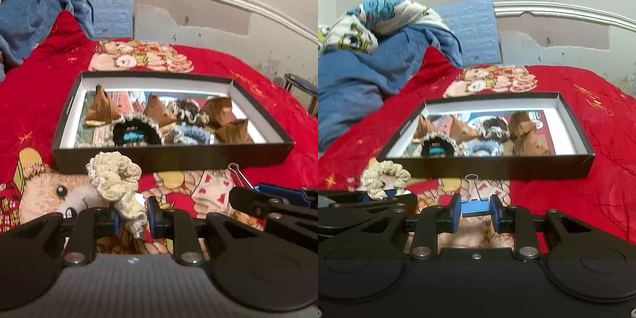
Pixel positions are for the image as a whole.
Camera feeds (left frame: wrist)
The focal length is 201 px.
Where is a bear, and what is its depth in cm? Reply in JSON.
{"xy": [50, 196], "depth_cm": 19.2}
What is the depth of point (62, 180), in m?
0.209
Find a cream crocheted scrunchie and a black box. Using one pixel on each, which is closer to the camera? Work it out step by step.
Cream crocheted scrunchie: at (116, 179), depth ≈ 12.2 cm
Black box: at (171, 157), depth ≈ 20.8 cm
Compare the depths: 12.2 < 20.8
Answer: cream crocheted scrunchie
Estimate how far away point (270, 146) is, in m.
0.213
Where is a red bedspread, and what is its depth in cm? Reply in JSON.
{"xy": [2, 121], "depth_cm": 27.2}
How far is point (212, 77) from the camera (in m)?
0.369
